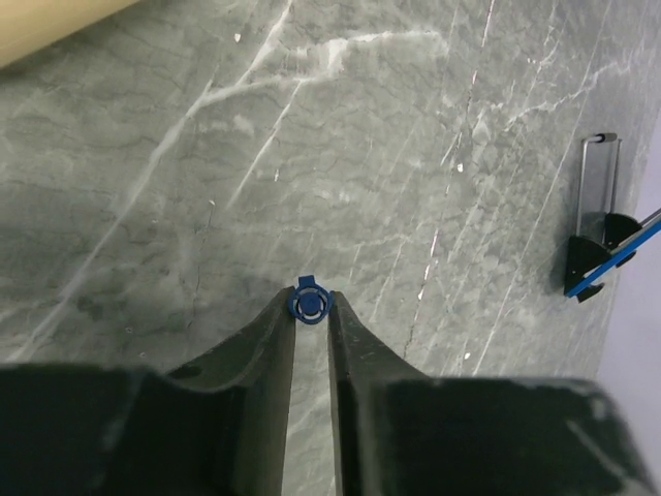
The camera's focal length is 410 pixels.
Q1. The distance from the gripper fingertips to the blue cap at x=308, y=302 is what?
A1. The blue cap at x=308, y=302 is 0.5 inches away.

